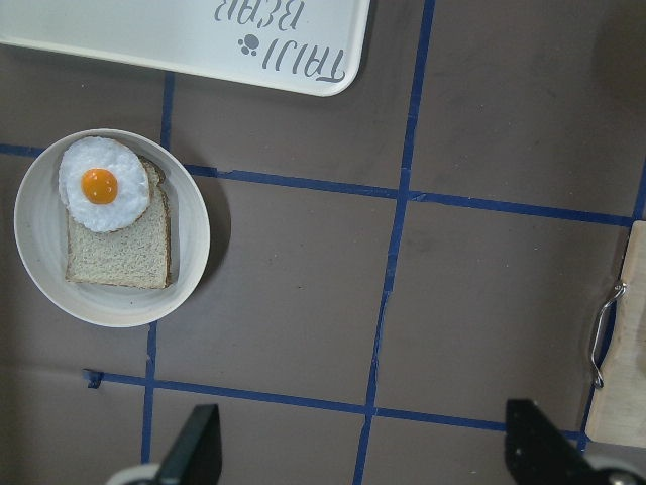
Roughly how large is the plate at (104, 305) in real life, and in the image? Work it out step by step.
Real size ≈ 20.4 cm
Opposite edges: (112, 129), (112, 326)
Size in pixels = 326 - 129 = 197 px
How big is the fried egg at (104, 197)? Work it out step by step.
Real size ≈ 9.1 cm
Opposite edges: (104, 138), (104, 231)
Size in pixels = 231 - 138 = 93 px
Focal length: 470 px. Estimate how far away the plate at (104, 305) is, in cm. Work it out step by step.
Depth = focal length · real size / size in pixels = 470 · 20.4 / 197 = 48.7 cm
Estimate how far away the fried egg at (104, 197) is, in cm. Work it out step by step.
Depth = focal length · real size / size in pixels = 470 · 9.1 / 93 = 46.0 cm
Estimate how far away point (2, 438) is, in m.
0.54
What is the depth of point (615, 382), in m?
0.49
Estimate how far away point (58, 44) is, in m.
0.46
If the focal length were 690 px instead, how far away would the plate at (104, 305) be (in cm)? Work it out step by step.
Depth = focal length · real size / size in pixels = 690 · 20.4 / 197 = 71.5 cm
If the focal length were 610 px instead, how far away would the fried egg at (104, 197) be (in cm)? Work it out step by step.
Depth = focal length · real size / size in pixels = 610 · 9.1 / 93 = 59.7 cm
